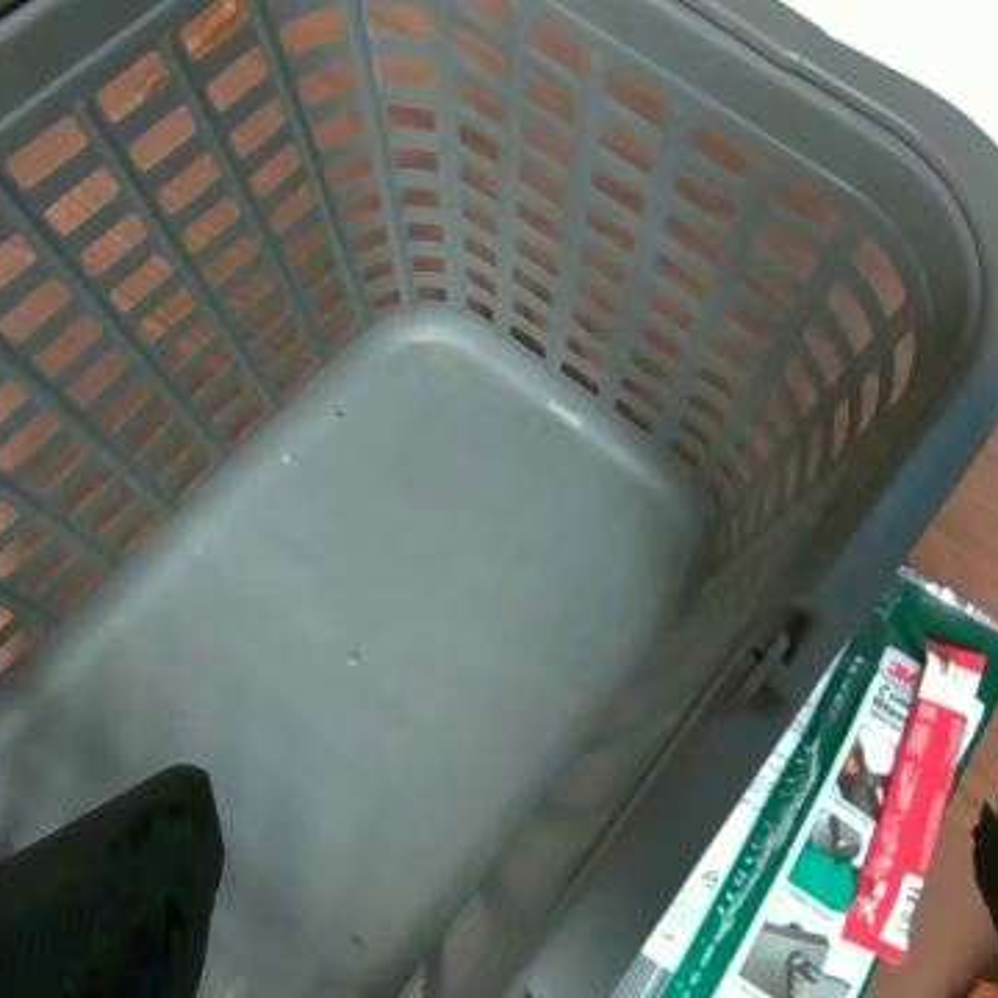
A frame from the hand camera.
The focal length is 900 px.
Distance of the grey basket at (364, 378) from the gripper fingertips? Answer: 43.1 cm
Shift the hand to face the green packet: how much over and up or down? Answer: right: 7.0 cm / down: 29.3 cm
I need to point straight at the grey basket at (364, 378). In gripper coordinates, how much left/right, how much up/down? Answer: left: 12.8 cm / down: 8.5 cm
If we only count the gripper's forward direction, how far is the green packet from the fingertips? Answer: 21.3 cm
